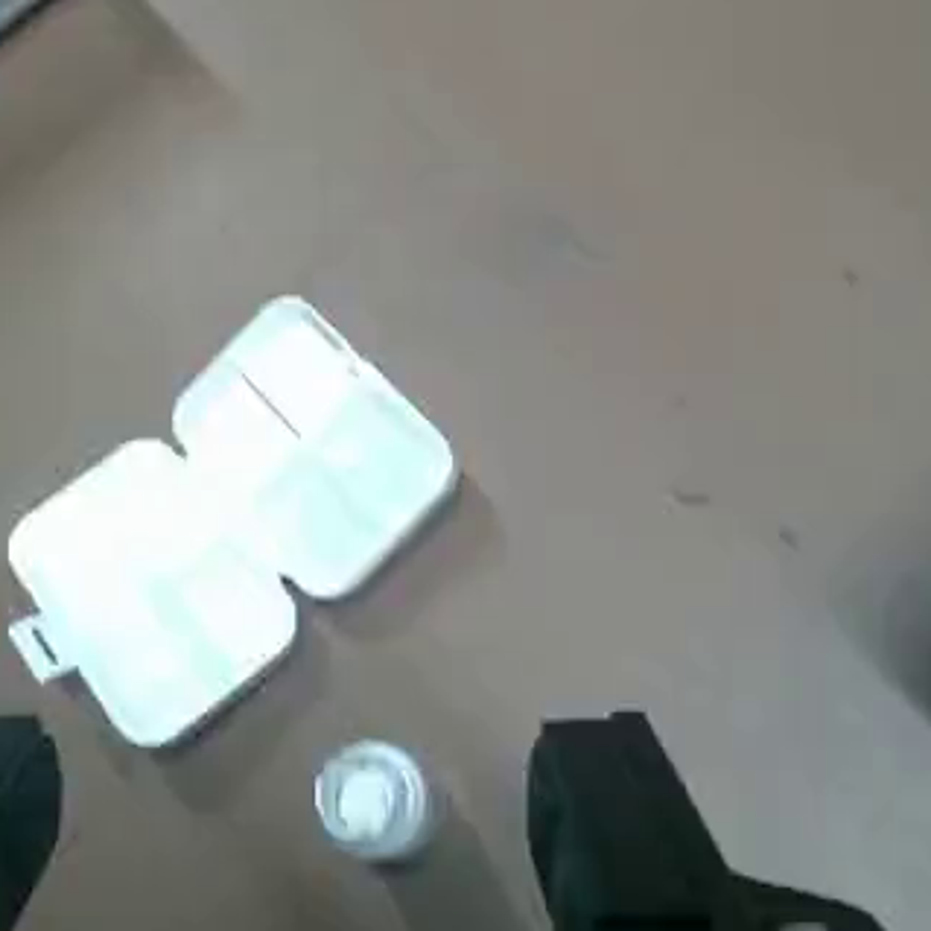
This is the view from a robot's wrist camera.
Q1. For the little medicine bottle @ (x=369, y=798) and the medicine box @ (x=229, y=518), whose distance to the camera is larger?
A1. the medicine box

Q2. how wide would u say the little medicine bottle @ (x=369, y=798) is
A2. roughly 4cm

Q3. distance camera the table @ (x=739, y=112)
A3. roughly 46cm

